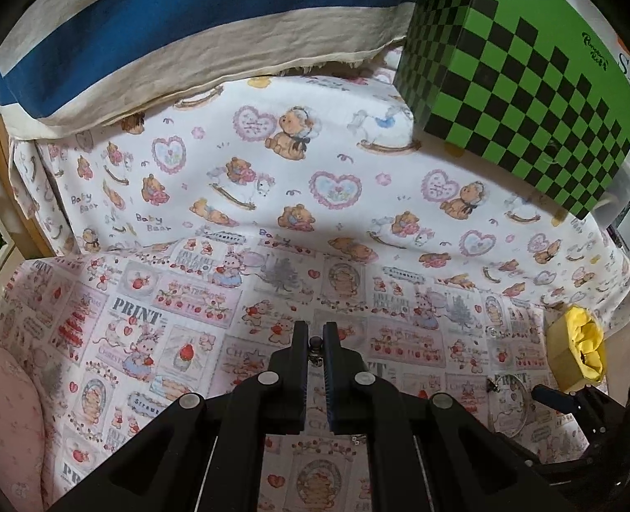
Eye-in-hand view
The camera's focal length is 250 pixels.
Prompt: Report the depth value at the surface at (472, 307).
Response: 0.221 metres

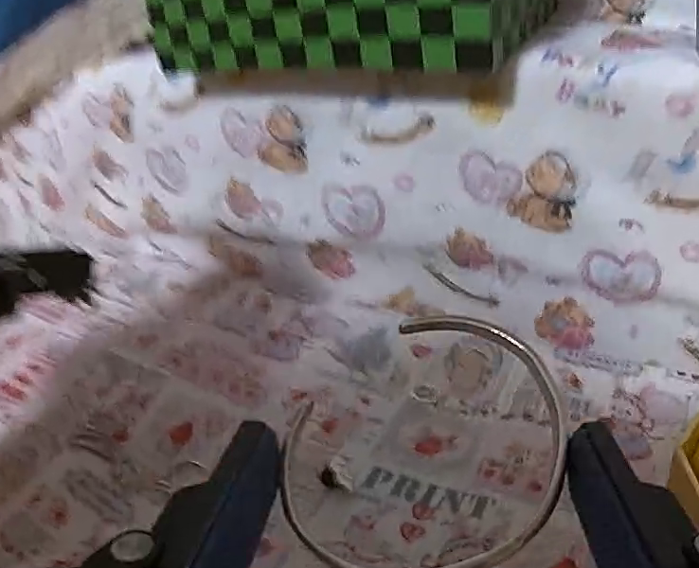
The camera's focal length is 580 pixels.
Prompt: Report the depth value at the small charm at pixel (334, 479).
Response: 0.224 metres

